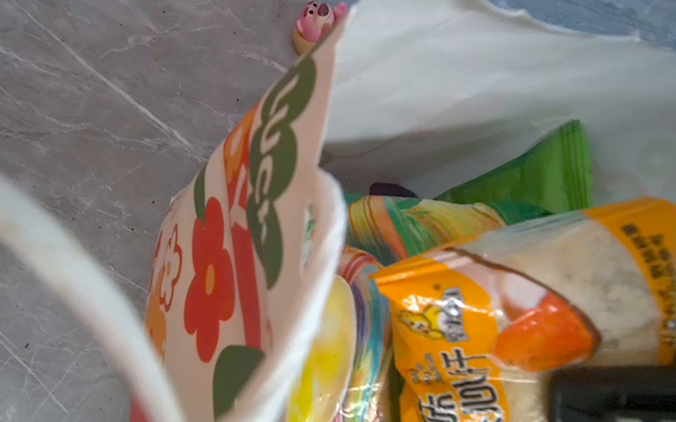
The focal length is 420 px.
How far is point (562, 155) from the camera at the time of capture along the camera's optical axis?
0.201m

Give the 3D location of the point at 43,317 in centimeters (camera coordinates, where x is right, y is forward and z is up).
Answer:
(-22.9, 29.2, -7.7)

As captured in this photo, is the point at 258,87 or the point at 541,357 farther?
the point at 258,87

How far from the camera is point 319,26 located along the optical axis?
0.416 m

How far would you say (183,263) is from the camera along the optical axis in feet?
0.513

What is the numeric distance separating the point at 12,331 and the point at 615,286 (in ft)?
1.192

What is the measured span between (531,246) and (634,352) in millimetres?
37

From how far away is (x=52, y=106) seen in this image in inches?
13.91

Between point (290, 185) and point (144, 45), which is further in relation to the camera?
point (144, 45)

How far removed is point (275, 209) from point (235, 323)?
3.4cm

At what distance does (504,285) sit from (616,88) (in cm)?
10.0

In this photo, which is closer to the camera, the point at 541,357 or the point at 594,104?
the point at 541,357

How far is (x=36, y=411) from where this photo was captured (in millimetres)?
268

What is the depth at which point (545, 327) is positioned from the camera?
0.386 feet

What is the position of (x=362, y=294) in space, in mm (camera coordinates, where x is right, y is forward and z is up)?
(7, 138, -26)

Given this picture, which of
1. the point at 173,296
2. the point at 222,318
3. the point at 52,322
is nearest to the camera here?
the point at 222,318

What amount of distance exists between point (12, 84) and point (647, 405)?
46.2cm

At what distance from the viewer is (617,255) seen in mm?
120

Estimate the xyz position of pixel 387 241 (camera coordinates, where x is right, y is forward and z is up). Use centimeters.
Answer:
(1.7, 15.9, -1.1)

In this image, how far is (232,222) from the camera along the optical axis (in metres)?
0.113

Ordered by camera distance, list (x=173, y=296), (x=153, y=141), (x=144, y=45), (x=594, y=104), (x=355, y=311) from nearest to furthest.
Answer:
(x=355, y=311)
(x=173, y=296)
(x=594, y=104)
(x=153, y=141)
(x=144, y=45)

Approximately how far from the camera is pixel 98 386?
286 millimetres

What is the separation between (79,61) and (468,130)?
14.01 inches
